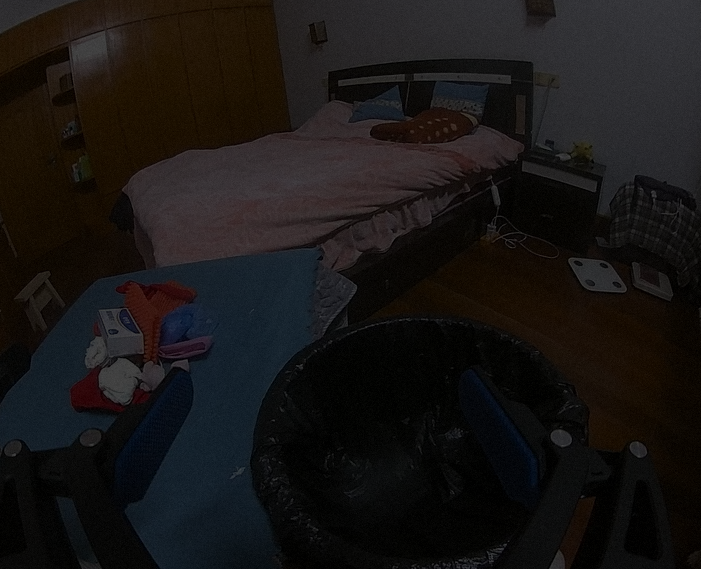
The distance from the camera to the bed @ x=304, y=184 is 987 mm.
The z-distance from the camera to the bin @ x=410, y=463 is 392 mm.
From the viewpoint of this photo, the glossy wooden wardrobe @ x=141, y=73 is 2107 mm away.
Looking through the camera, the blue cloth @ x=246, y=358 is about 413 mm away.
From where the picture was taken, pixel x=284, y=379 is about 348 mm away.
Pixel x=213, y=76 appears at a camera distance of 2632 mm.
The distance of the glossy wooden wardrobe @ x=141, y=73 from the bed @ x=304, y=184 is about 2735 mm.
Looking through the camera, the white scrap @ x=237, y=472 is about 268 mm away.
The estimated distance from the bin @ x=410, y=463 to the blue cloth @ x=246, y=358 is 269 mm.
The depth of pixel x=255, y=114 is 3156 mm.
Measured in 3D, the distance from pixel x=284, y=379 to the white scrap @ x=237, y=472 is 119 mm.
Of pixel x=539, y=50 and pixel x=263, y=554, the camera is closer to pixel x=263, y=554.
